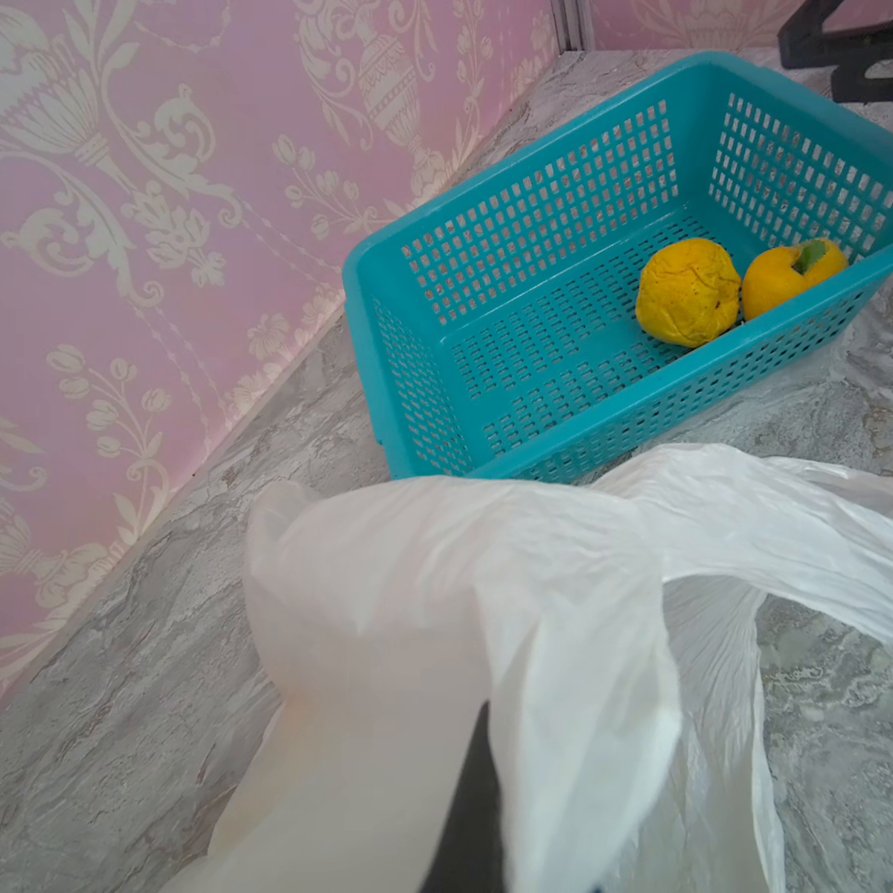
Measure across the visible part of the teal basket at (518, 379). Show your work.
Physical span ≈ 35.7 cm
Edge pixels: (371, 413), (883, 129)
Span in pixels = √((883 - 371)² + (413 - 129)²) = 585 px
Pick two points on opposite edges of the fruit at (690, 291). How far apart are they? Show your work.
Physical span ≈ 7.0 cm
Edge pixels: (640, 283), (738, 300)
Span in pixels = √((738 - 640)² + (300 - 283)²) = 99 px
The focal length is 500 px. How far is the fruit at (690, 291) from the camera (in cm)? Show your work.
Distance = focal length × physical span / span in pixels = 500 × 7.0 / 99 = 35.4 cm
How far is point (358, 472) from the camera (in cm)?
44.1
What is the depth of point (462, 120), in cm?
64.9
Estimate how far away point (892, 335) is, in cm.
35.4
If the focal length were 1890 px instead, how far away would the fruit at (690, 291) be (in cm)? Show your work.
Distance = focal length × physical span / span in pixels = 1890 × 7.0 / 99 = 133.6 cm
